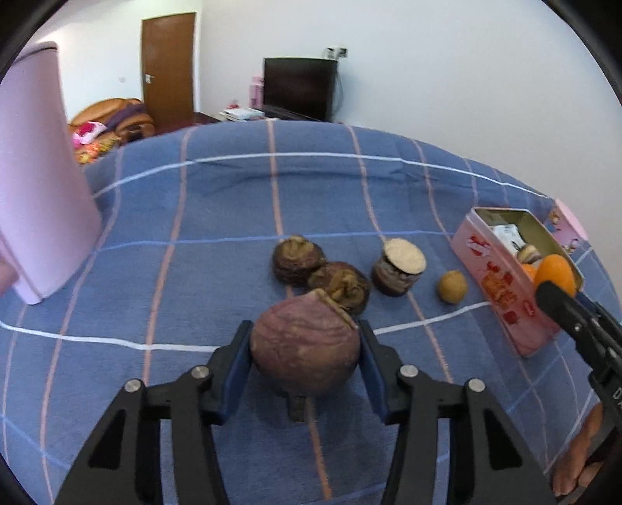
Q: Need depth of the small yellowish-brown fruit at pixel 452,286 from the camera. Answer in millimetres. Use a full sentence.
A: The z-distance from the camera to the small yellowish-brown fruit at pixel 452,286 is 155 mm.
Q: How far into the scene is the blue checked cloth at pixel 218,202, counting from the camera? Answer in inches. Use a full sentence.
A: The estimated depth of the blue checked cloth at pixel 218,202 from the camera is 7.9 in.
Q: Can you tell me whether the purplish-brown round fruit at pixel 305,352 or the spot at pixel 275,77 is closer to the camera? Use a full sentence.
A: Of the purplish-brown round fruit at pixel 305,352 and the spot at pixel 275,77, the shallower in depth is the purplish-brown round fruit at pixel 305,352.
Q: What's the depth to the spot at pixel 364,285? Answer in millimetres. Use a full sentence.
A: In camera coordinates, the spot at pixel 364,285 has a depth of 144 mm.
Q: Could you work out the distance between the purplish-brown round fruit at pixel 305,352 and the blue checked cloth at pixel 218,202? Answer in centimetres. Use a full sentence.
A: The purplish-brown round fruit at pixel 305,352 and the blue checked cloth at pixel 218,202 are 16.7 cm apart.
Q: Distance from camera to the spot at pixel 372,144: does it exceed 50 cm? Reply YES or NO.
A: NO.
